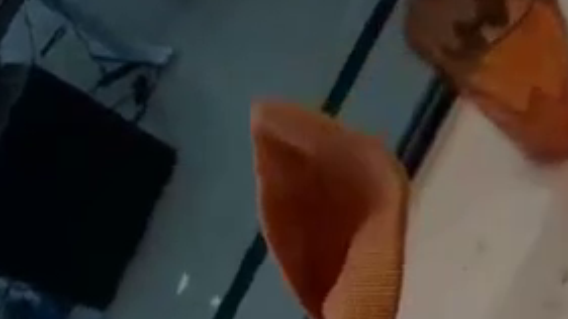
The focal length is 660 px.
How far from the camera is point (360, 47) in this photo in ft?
7.172

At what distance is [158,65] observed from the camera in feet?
9.928

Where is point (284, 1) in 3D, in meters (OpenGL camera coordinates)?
(0.001, 0.600, -2.614)

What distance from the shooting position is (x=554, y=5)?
412 millimetres

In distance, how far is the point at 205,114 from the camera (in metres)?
2.603

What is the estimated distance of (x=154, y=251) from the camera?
2.390 metres

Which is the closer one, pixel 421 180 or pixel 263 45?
pixel 421 180

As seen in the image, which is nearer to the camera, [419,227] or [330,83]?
[419,227]

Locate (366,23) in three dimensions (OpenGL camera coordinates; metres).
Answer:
(0.272, 0.439, -2.214)

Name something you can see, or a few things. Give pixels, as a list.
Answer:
- napkin [342, 261]

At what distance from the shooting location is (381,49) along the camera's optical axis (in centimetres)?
210.6

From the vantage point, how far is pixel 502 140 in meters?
0.538

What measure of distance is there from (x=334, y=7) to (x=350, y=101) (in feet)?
1.528

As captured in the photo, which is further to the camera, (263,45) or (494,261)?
(263,45)

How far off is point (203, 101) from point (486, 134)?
85.32 inches

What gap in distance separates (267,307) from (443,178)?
1.412 meters

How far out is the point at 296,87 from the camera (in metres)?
2.301

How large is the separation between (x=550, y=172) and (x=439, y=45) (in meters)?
0.145
